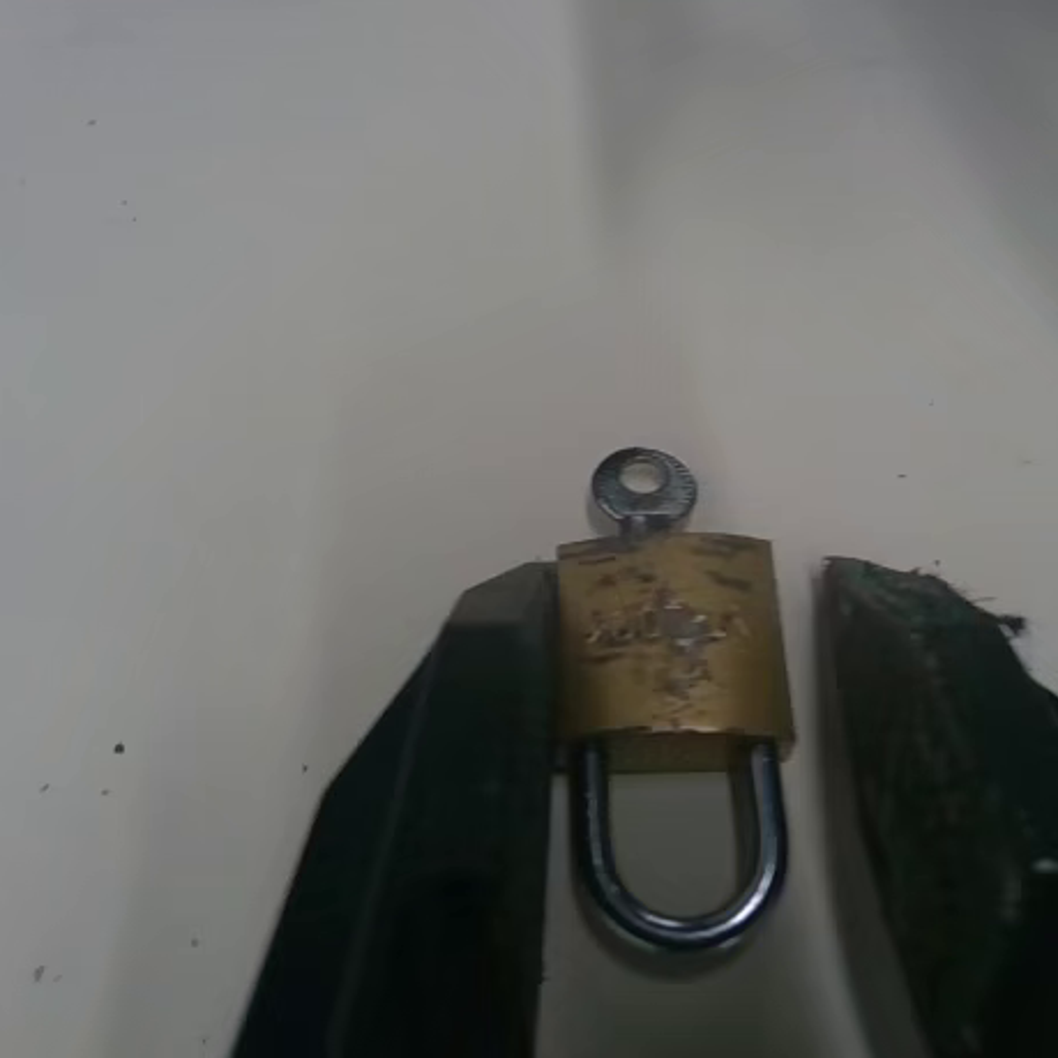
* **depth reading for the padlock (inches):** 3.4
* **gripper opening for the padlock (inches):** 0.9
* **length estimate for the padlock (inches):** 2.1
